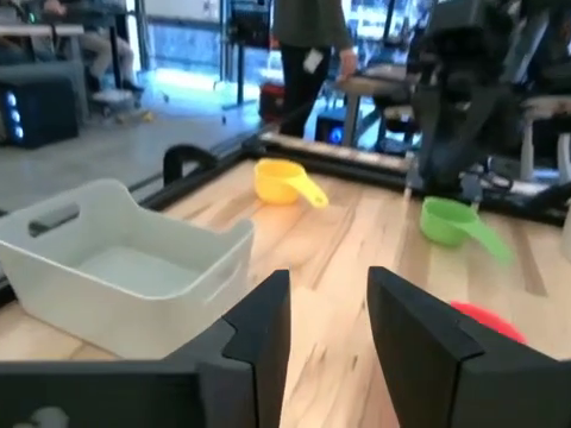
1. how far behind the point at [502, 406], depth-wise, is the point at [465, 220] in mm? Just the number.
471
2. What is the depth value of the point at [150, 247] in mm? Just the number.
432
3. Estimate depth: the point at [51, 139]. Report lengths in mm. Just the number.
3213
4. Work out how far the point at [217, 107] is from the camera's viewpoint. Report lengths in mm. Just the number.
4674
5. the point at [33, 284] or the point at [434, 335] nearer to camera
point at [434, 335]
